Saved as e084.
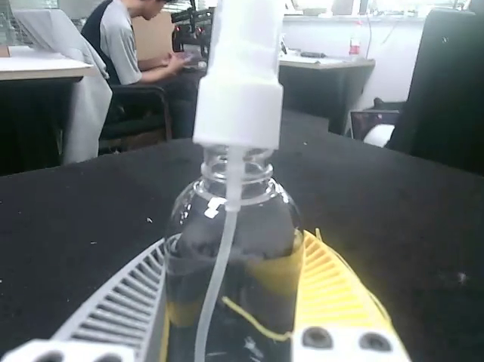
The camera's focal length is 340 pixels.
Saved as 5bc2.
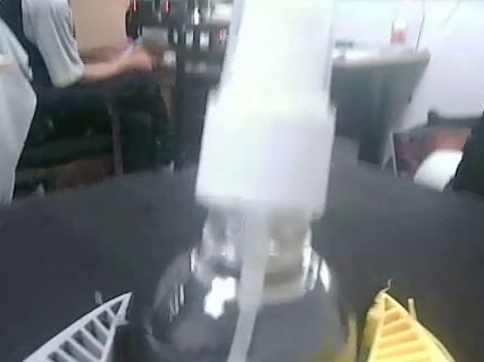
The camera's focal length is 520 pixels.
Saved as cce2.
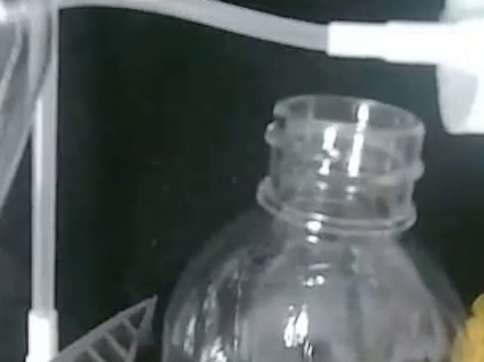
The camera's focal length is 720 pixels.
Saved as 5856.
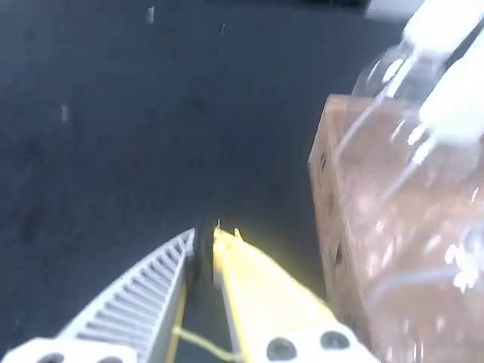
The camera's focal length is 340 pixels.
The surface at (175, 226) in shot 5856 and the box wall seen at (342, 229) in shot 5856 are 10 centimeters apart.
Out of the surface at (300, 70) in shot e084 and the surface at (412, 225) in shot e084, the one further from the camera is the surface at (300, 70) in shot e084.
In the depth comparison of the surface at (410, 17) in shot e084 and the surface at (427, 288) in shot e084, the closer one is the surface at (427, 288) in shot e084.
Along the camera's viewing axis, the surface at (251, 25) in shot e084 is 8 centimeters out.
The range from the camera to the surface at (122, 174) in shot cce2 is 12 centimeters.
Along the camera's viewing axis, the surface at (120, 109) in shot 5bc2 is 180 centimeters out.
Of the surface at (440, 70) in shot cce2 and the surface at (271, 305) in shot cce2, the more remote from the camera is the surface at (440, 70) in shot cce2.
